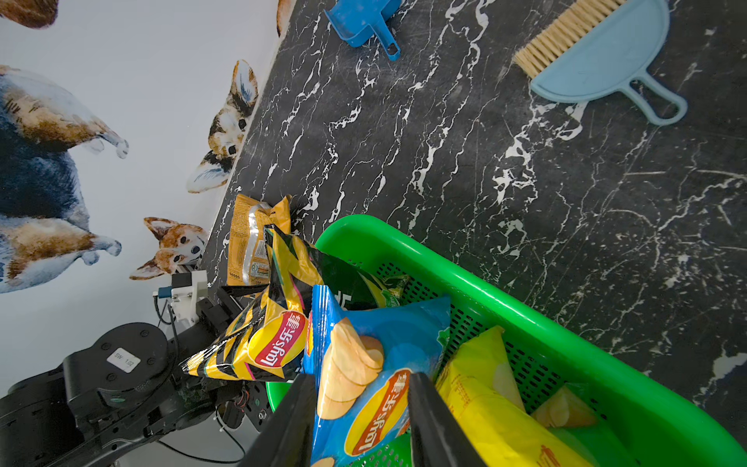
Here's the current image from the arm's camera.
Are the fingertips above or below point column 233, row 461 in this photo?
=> above
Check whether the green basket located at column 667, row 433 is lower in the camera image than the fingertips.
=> yes
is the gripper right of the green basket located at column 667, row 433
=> no
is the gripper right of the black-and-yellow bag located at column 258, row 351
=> yes
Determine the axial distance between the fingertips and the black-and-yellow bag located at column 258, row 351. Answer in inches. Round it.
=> 4 inches
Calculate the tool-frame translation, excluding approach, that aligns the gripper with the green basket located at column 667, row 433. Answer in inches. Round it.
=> right: 9 inches, then down: 5 inches
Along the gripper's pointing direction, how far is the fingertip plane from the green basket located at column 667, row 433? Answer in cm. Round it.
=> 5 centimetres
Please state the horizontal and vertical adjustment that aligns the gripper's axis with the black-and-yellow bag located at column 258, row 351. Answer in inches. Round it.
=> left: 4 inches, then down: 4 inches
